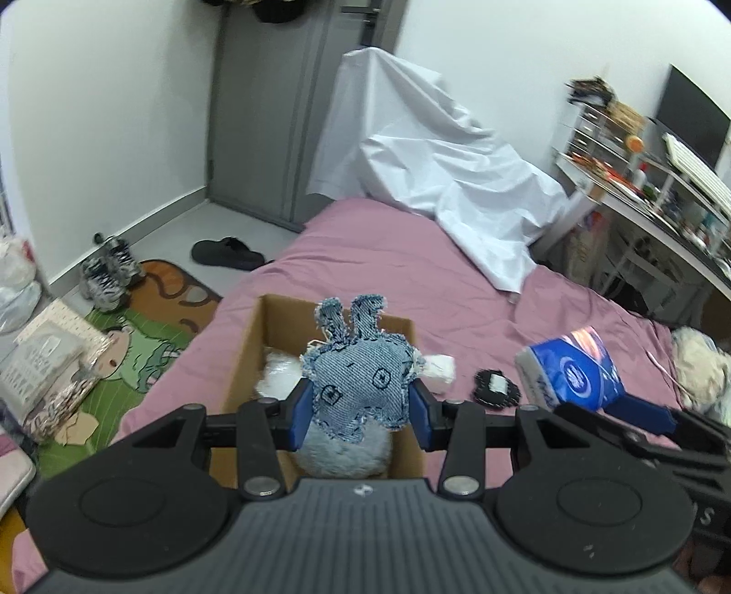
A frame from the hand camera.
the crumpled white sheet located at 439,183 camera range (m):
0.767
the white crinkly bag located at 279,370 z-depth (m):
0.327
point-to-point distance the pink sheet located at 402,274–the small denim rabbit toy located at 359,379 (m):
0.414
line length the spot at pixel 225,251 to the crumpled white sheet located at 439,183 (m):
0.794
depth at the cartoon floor mat located at 137,347 (m):
0.833
